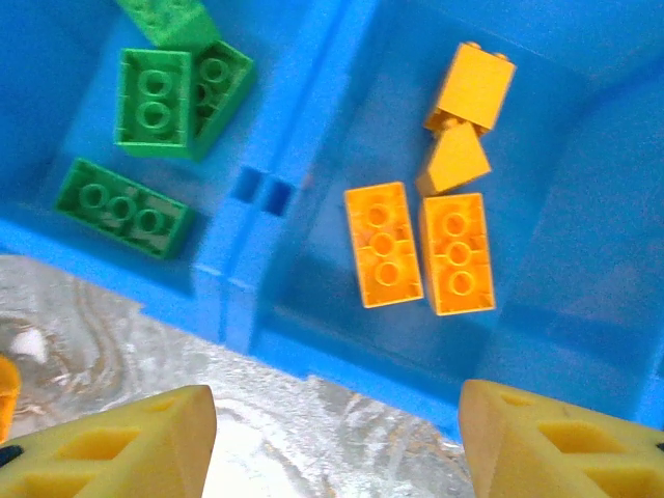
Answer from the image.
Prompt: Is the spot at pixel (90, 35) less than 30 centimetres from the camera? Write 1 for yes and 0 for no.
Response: 1

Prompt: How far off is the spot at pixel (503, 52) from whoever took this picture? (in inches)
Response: 9.7 inches

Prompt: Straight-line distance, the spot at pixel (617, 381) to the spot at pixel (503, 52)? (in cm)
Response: 19.7 centimetres

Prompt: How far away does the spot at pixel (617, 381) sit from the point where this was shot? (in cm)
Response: 14.5 centimetres

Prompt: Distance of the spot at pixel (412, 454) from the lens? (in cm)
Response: 24.1 centimetres

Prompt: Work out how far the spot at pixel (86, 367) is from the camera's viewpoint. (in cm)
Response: 23.4 centimetres

